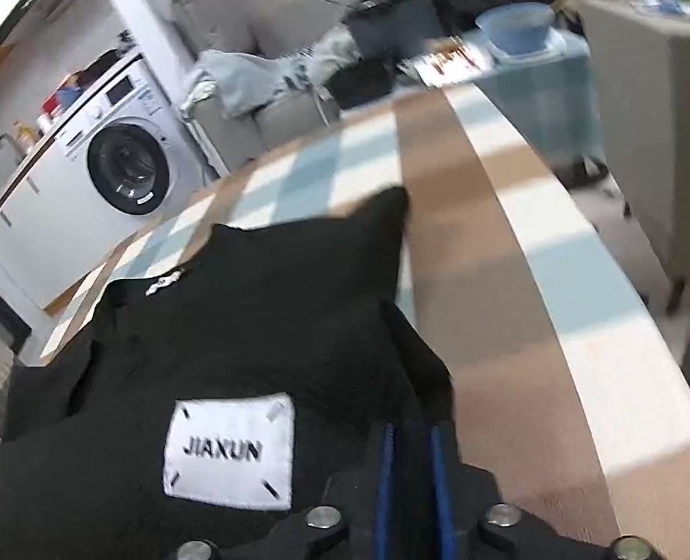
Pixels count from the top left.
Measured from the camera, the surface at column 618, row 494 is 10.9 cm away.
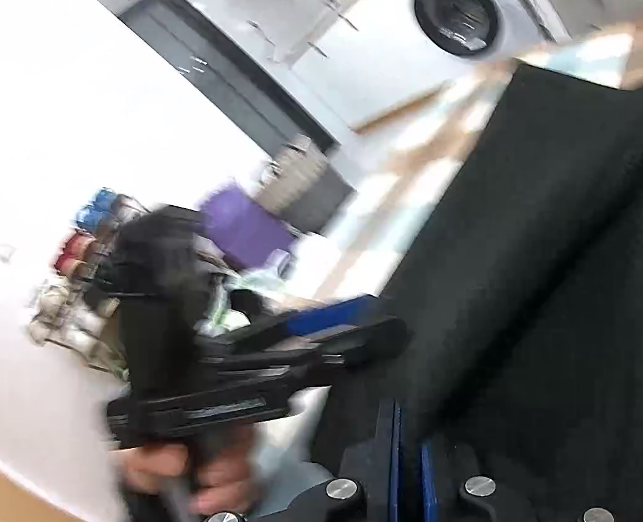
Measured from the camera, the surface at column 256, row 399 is 16.8 cm away.
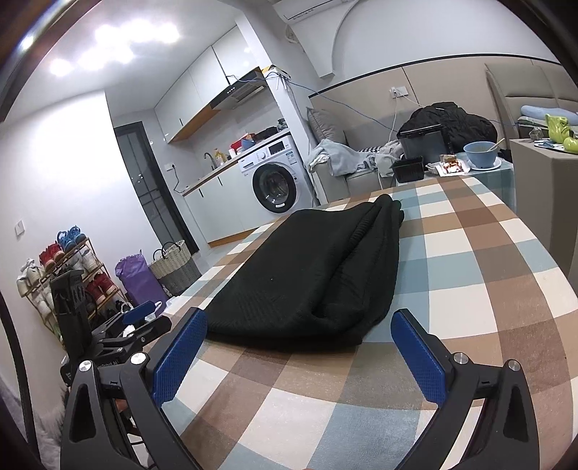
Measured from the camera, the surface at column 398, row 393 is 13.6 cm away.
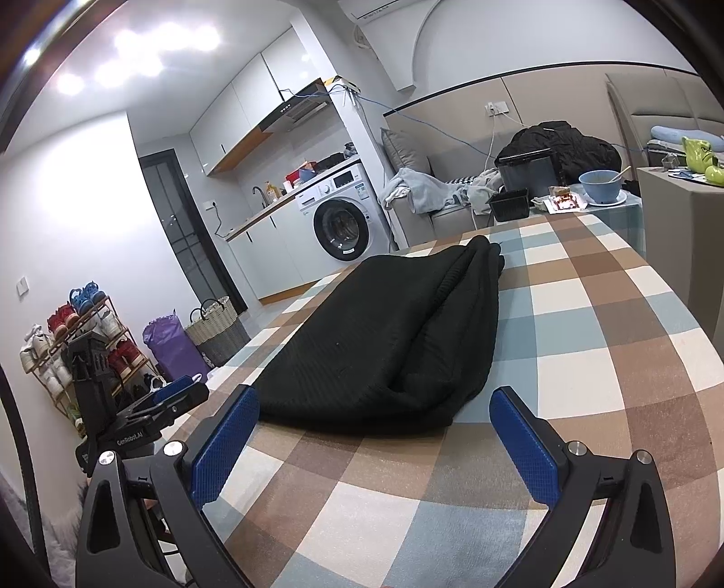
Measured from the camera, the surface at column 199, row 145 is 224.0 cm away.
